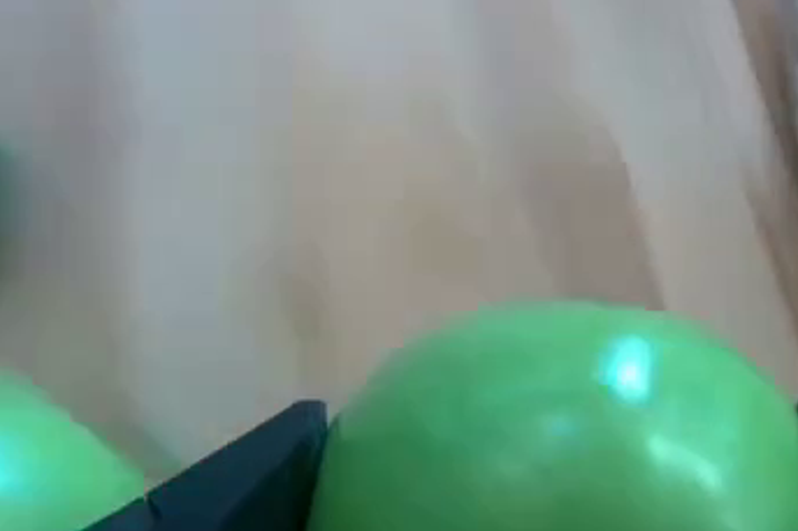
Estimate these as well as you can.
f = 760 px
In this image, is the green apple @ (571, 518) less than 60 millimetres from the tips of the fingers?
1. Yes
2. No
1
